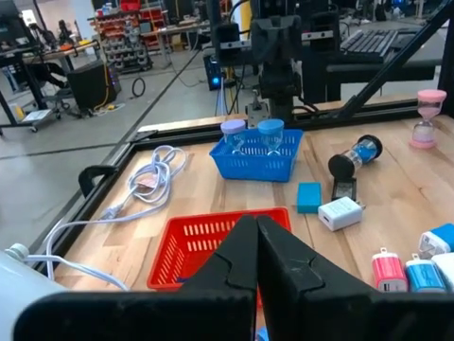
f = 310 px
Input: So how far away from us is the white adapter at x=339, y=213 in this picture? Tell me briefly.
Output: Approximately 41.1 centimeters.
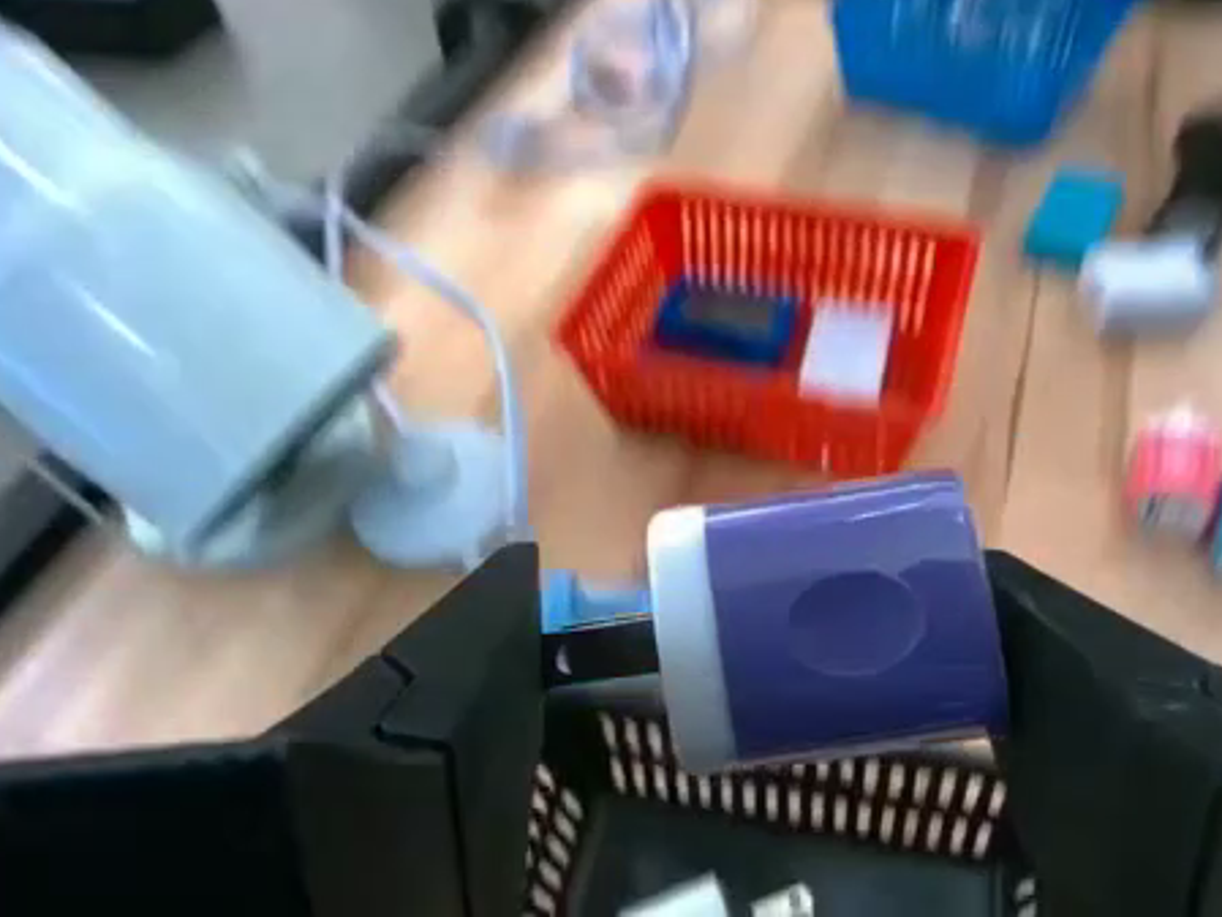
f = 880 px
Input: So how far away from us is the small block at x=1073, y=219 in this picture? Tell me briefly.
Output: Approximately 43.4 centimeters.
